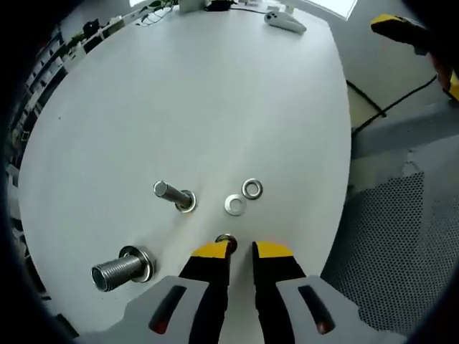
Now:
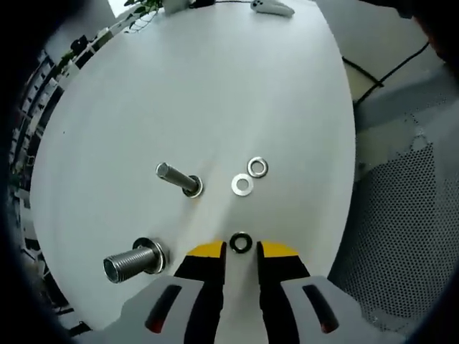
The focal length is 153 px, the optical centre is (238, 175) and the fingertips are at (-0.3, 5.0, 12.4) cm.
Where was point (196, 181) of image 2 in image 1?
[189, 197]
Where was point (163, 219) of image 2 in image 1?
[152, 229]
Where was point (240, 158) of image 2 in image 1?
[234, 176]
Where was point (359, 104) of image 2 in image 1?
[358, 133]
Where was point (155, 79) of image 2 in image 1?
[159, 80]
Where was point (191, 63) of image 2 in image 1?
[197, 68]
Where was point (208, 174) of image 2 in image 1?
[201, 190]
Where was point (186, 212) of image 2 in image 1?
[176, 225]
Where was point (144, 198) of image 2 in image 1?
[134, 205]
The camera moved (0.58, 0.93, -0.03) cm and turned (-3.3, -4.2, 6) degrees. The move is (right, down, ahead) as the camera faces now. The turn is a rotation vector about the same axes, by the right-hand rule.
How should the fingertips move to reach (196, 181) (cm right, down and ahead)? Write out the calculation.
Same point in image 1: (189, 197)
Lens distortion: small
Corrected for the turn = (189, 197) rotated by (3.3, 4.2, -6) degrees = (203, 192)
Parallax in y = 192 - 181 = 11 px
Pixels from centre = 192 - 175 = 17 px
Depth = (focal length * move down - pixels from centre * move ahead) / parallax = (153 * 0.93 - 17 * (-0.03)) / 11 = (142.29 - (-0.51)) / 11 = 142.8 / 11 = 13.0 cm
Right of the camera = (x - centre x) * depth / focal length = (196 - 238) * 13.0 / 153 = -3.6 cm
Down from the camera = (y - centre y) * depth / focal length = (181 - 175) * 13.0 / 153 = 0.5 cm
Offset = (right, down, depth) - fingertips = (-3.6, 0.5, 13.0) - (-0.3, 5.0, 12.4) = (-3.3, -4.5, 0.6) cm
Between the fingers? no
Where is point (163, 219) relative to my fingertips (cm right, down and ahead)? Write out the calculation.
Same point in image 1: (152, 229)
Lens distortion: too large to triangulate
Depth by eye: about 13.3 cm
Right of the camera: about -7.4 cm
Down from the camera: about 4.4 cm
Offset = (right, down, depth) - fingertips = (-7.4, 4.4, 13.3) - (-0.3, 5.0, 12.4) = (-7.1, -0.6, 0.9) cm
Between the fingers? no
